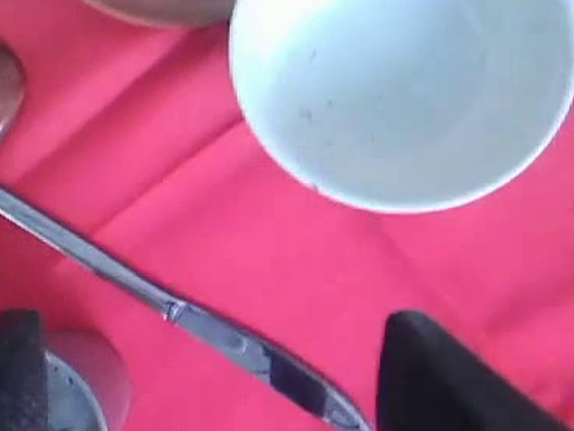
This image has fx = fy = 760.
[request] Tell me how far into the scene point x=217, y=157 sits, measured from the camera. I need it in cm.
[reply] About 34.0 cm.
[request] Of point x=453, y=400 and point x=383, y=289, which one is farther from the camera?
[reply] Point x=383, y=289 is the farther one.
[request] Report the point-to-point distance between point x=491, y=152 and point x=453, y=400. I need it in cm.
[reply] approx 22.5 cm
[request] depth of point x=491, y=152
I need it in cm.
[reply] It's roughly 30.7 cm from the lens.
[request] Let me know the depth of point x=127, y=371. I need it in cm.
[reply] The camera is 34.5 cm from point x=127, y=371.
[request] Could you tell me how far apart point x=383, y=289 and point x=127, y=166 really are? I need it in cm.
[reply] Around 12.5 cm.
